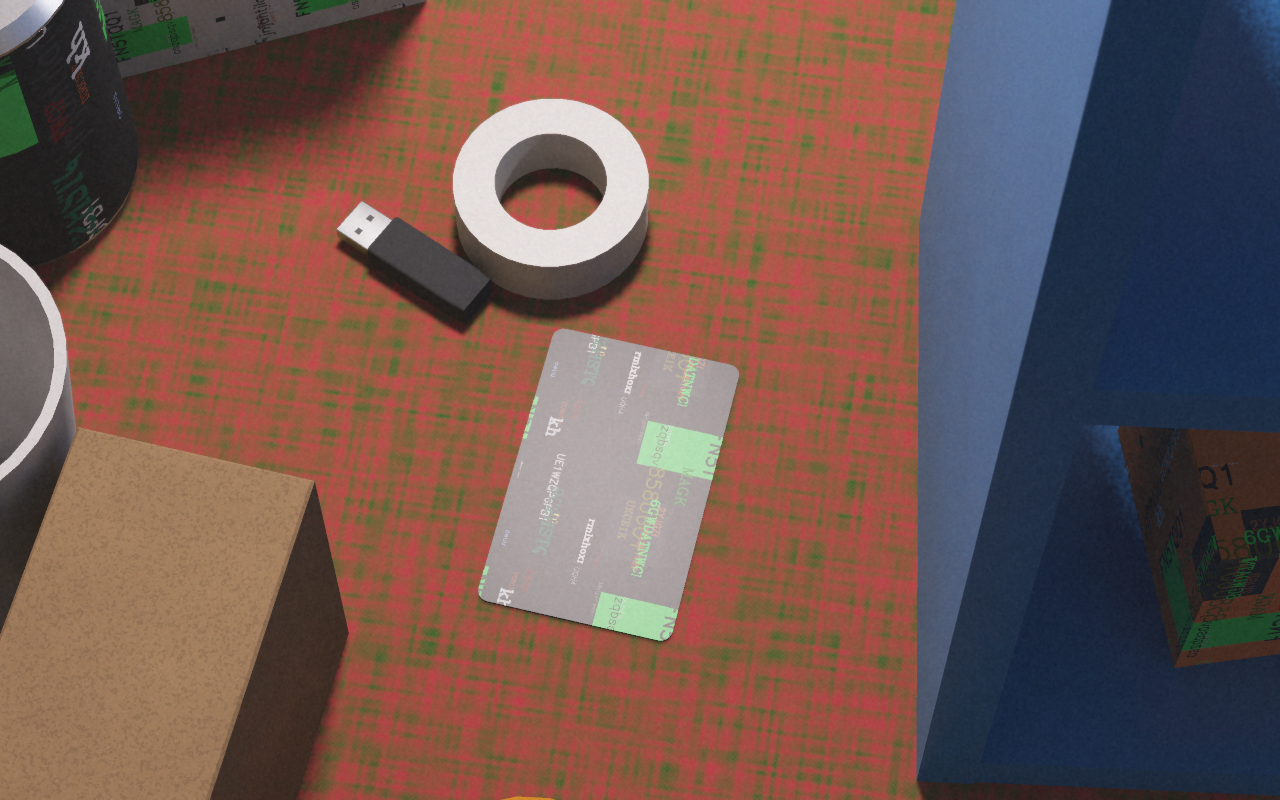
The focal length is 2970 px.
(1) Depth estimate for pixel (x=406, y=193), please. In centimeters, please. Round it.
Solution: about 86 cm
(2) how far away is the card at pixel (x=610, y=485) from the camera in this shot
In centimeters, please. Round it.
Solution: about 82 cm
(3) How far into the scene is the plug at pixel (x=417, y=262), counting from the camera? In centimeters, please. Round it.
Solution: about 84 cm
(4) how far between the plug at pixel (x=417, y=262) and the card at pixel (x=610, y=485)
In centimeters, please. Round it.
Solution: about 9 cm
(5) How far from the camera would you say pixel (x=923, y=78) is? In centimeters, please. Round it.
Solution: about 88 cm
(6) At what distance from the camera does pixel (x=687, y=338) appear? In centimeters, please. Round it.
Solution: about 84 cm
(7) In this picture, how far from the camera is pixel (x=1094, y=430)? In centimeters, please. Round it.
Solution: about 81 cm
(8) Judge whether pixel (x=926, y=299) lies more than 170 cm away from the camera.
Solution: no
